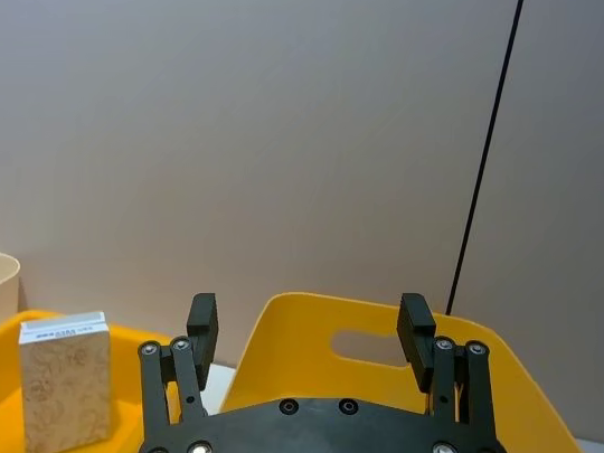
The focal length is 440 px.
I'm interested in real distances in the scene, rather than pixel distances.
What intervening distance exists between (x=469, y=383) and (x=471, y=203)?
0.284 metres

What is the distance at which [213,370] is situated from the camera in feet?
1.546

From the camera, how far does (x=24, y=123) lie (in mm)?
439

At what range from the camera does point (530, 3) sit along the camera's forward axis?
34.6 cm

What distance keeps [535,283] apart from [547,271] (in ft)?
0.051

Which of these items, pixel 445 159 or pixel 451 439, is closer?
pixel 451 439

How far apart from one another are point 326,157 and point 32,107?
0.996ft

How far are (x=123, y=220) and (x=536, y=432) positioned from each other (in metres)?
0.407

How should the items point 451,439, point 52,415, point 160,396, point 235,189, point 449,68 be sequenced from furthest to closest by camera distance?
point 235,189, point 449,68, point 52,415, point 160,396, point 451,439

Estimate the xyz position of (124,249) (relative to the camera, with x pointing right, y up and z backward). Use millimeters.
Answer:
(-191, -25, -465)

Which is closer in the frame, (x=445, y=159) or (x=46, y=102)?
(x=445, y=159)

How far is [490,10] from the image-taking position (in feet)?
1.155

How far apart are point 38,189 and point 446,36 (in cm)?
43.1

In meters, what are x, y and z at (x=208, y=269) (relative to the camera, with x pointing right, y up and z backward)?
(-0.098, -0.044, -0.457)

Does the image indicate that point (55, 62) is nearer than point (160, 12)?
No

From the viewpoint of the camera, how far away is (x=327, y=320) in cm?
40.5

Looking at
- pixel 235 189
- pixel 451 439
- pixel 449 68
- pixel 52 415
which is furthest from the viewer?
pixel 235 189

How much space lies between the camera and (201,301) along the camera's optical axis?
16.5 centimetres

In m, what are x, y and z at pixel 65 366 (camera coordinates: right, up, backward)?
(-0.176, -0.104, -0.319)

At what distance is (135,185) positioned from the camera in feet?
1.446

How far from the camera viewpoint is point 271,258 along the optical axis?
44.4cm

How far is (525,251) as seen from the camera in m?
0.405

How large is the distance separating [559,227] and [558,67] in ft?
0.444
